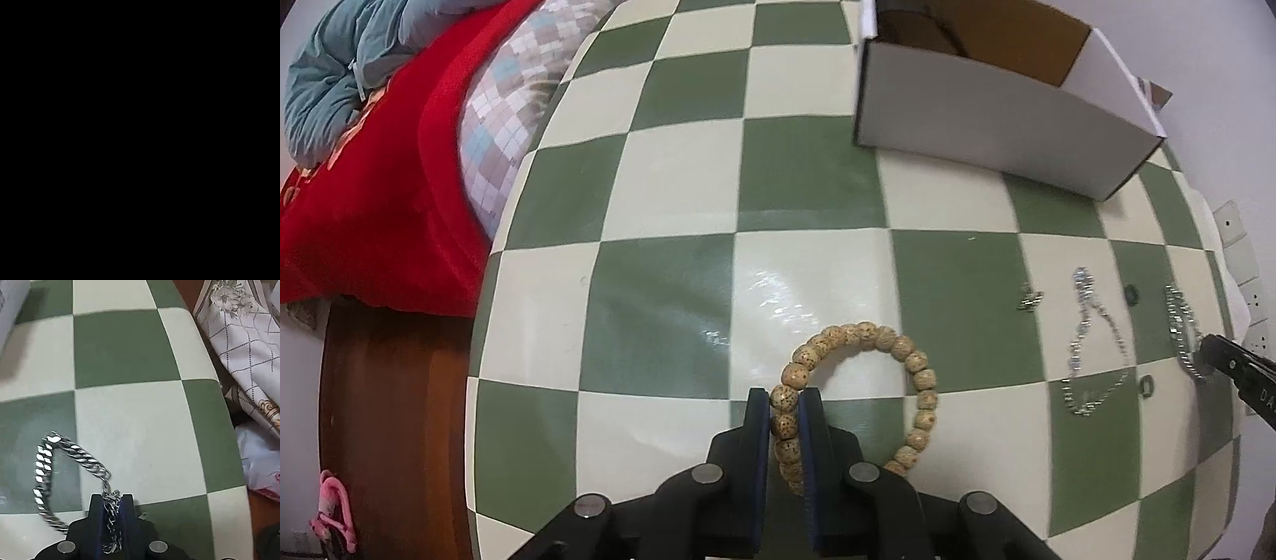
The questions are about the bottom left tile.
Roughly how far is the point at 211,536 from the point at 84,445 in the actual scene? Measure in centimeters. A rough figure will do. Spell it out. Ten centimetres
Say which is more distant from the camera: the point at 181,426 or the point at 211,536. The point at 181,426
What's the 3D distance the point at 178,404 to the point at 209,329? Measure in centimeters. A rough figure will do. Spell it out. Forty-eight centimetres
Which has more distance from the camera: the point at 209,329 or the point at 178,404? The point at 209,329
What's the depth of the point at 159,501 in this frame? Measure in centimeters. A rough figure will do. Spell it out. Thirteen centimetres
